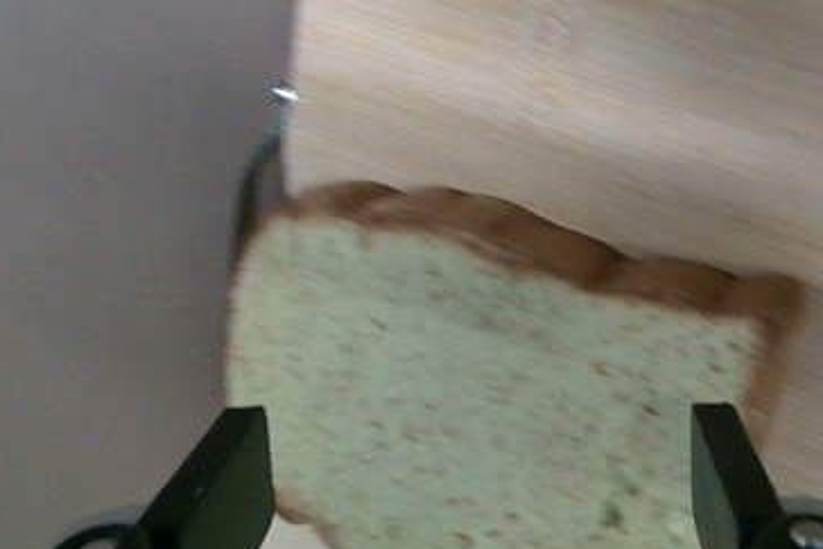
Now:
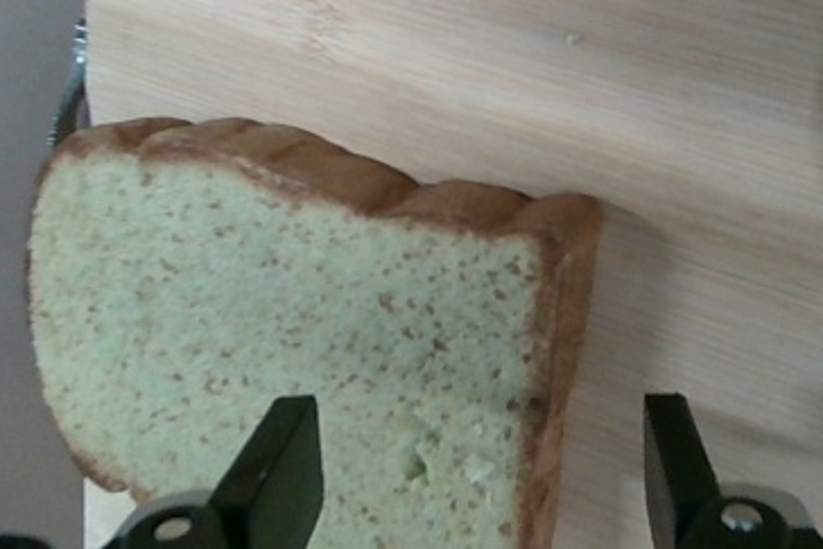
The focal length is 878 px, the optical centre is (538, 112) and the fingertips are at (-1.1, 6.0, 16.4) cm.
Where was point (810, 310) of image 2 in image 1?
out of view
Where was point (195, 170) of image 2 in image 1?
[416, 239]
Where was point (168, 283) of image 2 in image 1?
[377, 339]
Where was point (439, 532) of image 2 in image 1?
out of view
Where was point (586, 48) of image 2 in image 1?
[799, 146]
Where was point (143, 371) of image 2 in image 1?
[341, 417]
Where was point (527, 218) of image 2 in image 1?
[748, 301]
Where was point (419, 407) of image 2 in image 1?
[624, 464]
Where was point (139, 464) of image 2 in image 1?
[326, 500]
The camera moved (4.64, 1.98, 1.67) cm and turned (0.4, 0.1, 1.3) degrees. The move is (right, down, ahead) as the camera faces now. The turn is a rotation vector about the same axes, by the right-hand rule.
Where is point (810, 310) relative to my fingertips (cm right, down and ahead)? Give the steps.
Same point in image 1: out of view, so can't triangulate
Depth by eye ≈ 16.4 cm
Right of the camera = (x - centre x) * depth / focal length = (810 - 538) * 16.4 / 878 = 5.1 cm
Down from the camera = (y - centre y) * depth / focal length = (310 - 112) * 16.4 / 878 = 3.7 cm
Offset = (right, down, depth) - fingertips = (5.1, 3.7, 16.4) - (-1.1, 6.0, 16.4) = (6.2, -2.3, 0.0) cm
Between the fingers? no
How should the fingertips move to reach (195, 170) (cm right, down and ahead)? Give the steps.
Same point in image 1: (416, 239)
Lens distortion: small
Corrected for the turn = (416, 239) rotated by (-0.4, -0.1, -1.3) degrees = (417, 248)
Parallax in x = 417 - 195 = 222 px
Pixels from centre = 417 - 538 = -121 px
Depth = (focal length * move right - pixels from centre * move ahead) / parallax = (878 * 4.64 - (-121) * 1.67) / 222 = (4073.92 - (-202.07)) / 222 = 4275.99 / 222 = 19.3 cm
Right of the camera = (x - centre x) * depth / focal length = (195 - 538) * 19.3 / 878 = -7.5 cm
Down from the camera = (y - centre y) * depth / focal length = (170 - 112) * 19.3 / 878 = 1.3 cm
Offset = (right, down, depth) - fingertips = (-7.5, 1.3, 19.3) - (-1.1, 6.0, 16.4) = (-6.4, -4.7, 2.9) cm
Between the fingers? no
